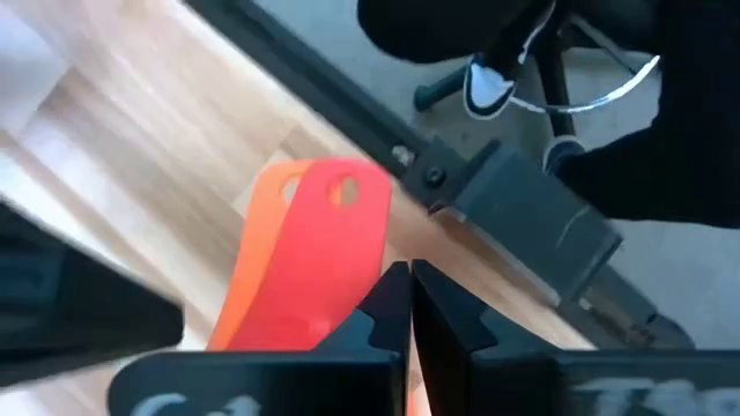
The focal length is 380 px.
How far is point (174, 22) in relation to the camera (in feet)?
0.566

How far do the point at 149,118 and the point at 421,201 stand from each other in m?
0.128

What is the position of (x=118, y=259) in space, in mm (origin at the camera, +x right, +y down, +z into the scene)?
(-112, 21, 164)

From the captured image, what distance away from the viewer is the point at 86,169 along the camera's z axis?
6.68 inches

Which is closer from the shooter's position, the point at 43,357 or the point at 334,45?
the point at 43,357

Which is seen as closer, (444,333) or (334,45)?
(444,333)

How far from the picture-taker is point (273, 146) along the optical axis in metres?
0.162

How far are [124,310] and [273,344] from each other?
0.145 ft

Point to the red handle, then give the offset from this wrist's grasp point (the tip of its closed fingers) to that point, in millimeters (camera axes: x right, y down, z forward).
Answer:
[353,260], offset (-16, -5, -5)

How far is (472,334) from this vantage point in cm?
6.3

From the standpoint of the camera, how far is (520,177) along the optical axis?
9.9 centimetres

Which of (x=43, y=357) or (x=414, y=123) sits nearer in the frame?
(x=43, y=357)

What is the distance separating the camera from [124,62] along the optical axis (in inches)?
6.81

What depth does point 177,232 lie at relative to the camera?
0.533 feet

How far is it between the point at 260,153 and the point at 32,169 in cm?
11.0

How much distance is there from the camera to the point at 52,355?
0.097 metres

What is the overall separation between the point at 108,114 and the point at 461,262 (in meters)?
0.172

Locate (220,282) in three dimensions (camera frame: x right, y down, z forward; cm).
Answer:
(-6.5, 3.0, 15.8)

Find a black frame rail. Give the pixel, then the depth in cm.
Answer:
[520,220], 9.7 cm
